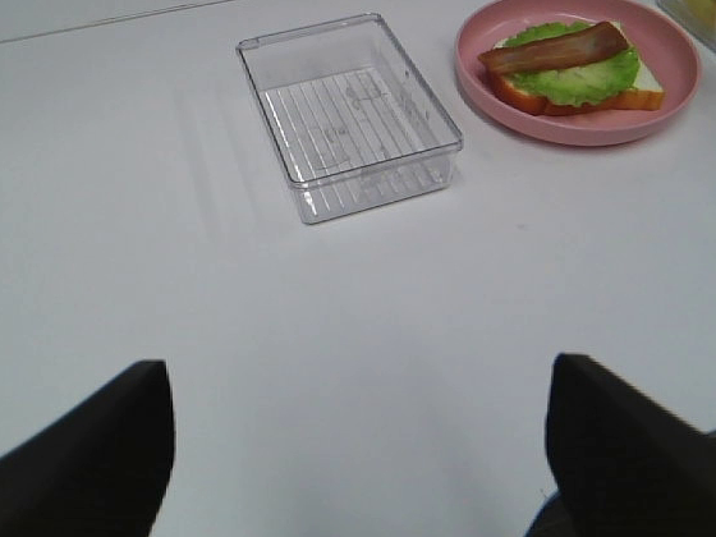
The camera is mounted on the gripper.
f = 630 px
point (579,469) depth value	0.108 m
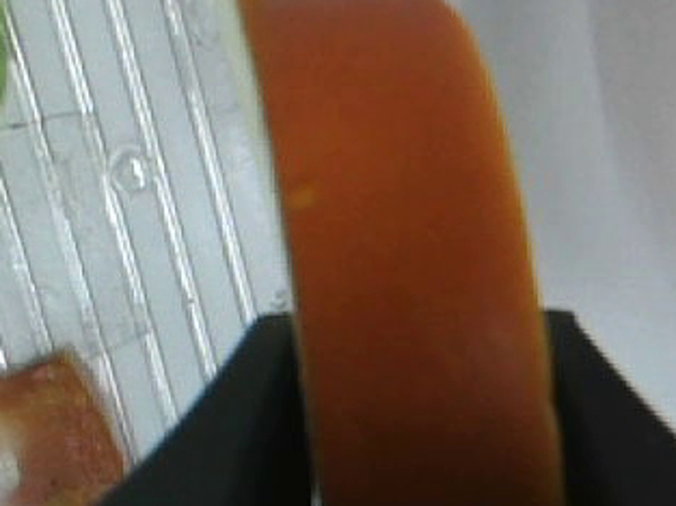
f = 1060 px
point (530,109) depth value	0.204 m
